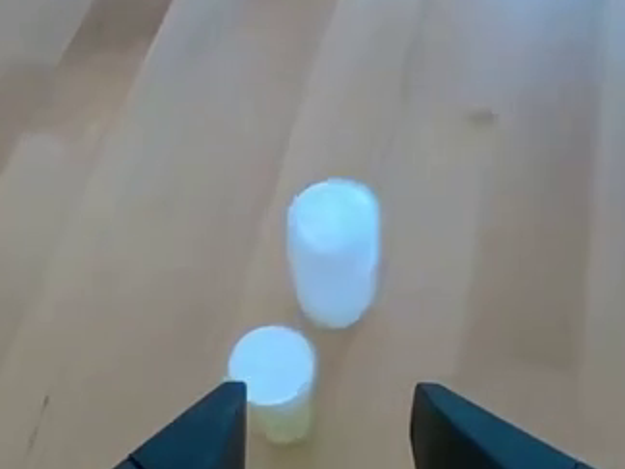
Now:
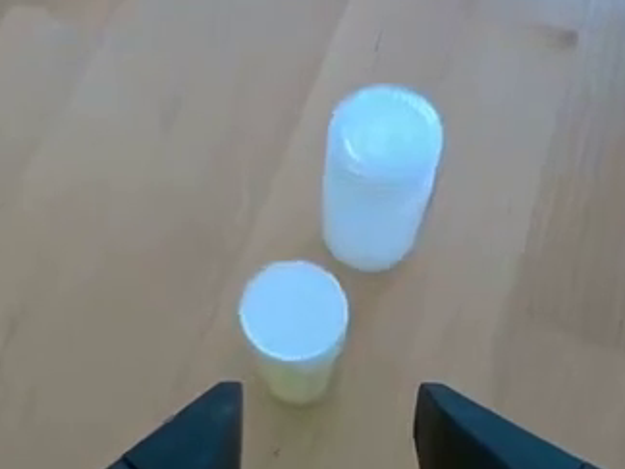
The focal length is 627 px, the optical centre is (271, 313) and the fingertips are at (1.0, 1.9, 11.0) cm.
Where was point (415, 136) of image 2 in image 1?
[357, 216]
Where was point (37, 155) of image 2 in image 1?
[55, 257]
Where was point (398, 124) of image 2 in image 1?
[342, 208]
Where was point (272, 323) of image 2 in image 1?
[257, 376]
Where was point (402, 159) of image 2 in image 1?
[348, 236]
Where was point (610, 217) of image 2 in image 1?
[536, 263]
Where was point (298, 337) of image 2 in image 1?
[276, 386]
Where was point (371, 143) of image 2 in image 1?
[322, 225]
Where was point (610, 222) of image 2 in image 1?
[536, 268]
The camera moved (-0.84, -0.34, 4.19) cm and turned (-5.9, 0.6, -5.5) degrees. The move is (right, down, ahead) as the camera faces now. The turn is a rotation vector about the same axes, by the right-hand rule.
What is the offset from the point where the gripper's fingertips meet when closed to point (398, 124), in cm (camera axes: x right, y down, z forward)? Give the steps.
Same point in image 1: (342, 208)
Lens distortion: small
Without the rotation = (342, 208) rotated by (5.9, -0.6, 5.5) degrees = (350, 148)
Shift in x = 350 - 398 = -48 px
Pixels from centre = 350 - 271 = 79 px
Depth = (focal length * move right - pixels from centre * move ahead) / shift = (627 * (-0.84) - 79 * 4.19) / (-48) = (-526.68 - 331.01) / (-48) = -857.69 / (-48) = 17.9 cm
Right of the camera = (x - centre x) * depth / focal length = (398 - 271) * 17.9 / 627 = 3.6 cm
Down from the camera = (y - centre y) * depth / focal length = (124 - 313) * 17.9 / 627 = -5.4 cm
Offset = (right, down, depth) - fingertips = (3.6, -5.4, 17.9) - (1.0, 1.9, 11.0) = (2.6, -7.3, 6.9) cm
Would the fingertips close on that exact spot? no
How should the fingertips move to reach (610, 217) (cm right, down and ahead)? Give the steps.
Same point in image 1: (536, 263)
Lens distortion: small
Without the rotation = (536, 263) rotated by (5.9, -0.6, 5.5) degrees = (538, 223)
Shift in x = 538 - 610 = -72 px
Pixels from centre = 538 - 271 = 267 px
Depth = (focal length * move right - pixels from centre * move ahead) / shift = (627 * (-0.84) - 267 * 4.19) / (-72) = (-526.68 - 1118.73) / (-72) = -1645.41 / (-72) = 22.9 cm
Right of the camera = (x - centre x) * depth / focal length = (610 - 271) * 22.9 / 627 = 12.4 cm
Down from the camera = (y - centre y) * depth / focal length = (217 - 313) * 22.9 / 627 = -3.5 cm
Offset = (right, down, depth) - fingertips = (12.4, -3.5, 22.9) - (1.0, 1.9, 11.0) = (11.4, -5.4, 11.9) cm
Would the fingertips close on that exact spot? no
